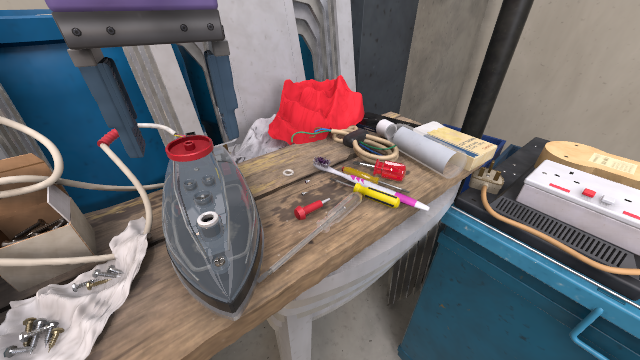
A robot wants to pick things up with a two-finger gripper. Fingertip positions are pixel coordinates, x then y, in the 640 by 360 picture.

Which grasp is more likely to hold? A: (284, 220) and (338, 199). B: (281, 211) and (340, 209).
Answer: A

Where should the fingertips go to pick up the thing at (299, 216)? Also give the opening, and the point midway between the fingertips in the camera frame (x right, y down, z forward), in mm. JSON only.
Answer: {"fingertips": [[293, 224], [333, 199]], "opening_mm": 66, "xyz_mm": [-7, 37, 311]}

